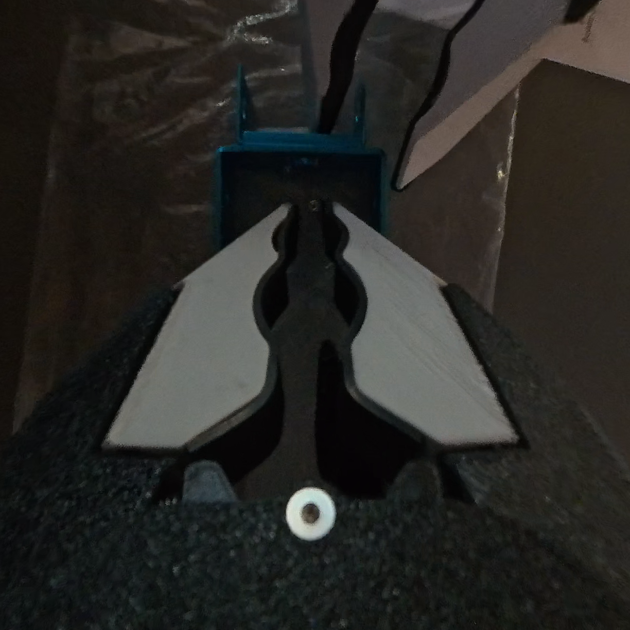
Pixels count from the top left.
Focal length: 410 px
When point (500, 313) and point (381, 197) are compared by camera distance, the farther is point (500, 313).
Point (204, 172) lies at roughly 15.3 cm from the camera.
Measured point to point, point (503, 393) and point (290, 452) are 11.3 cm apart.
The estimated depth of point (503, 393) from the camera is 7.4 cm.
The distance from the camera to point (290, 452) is 17.2 cm.
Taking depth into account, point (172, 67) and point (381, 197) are 9.5 cm apart.
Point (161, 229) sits 15.6 cm from the camera.
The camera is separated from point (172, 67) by 14.6 cm.
